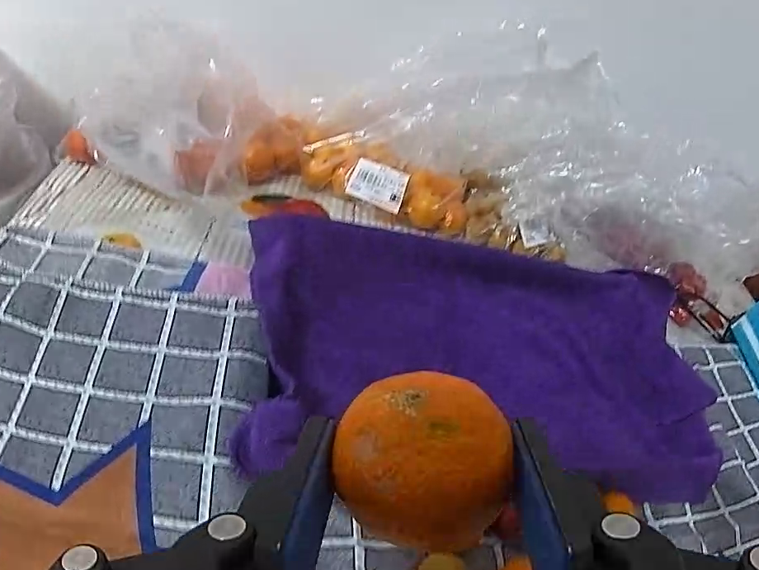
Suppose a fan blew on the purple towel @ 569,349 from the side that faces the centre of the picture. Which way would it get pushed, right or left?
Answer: right
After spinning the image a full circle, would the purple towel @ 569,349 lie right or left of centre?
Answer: right
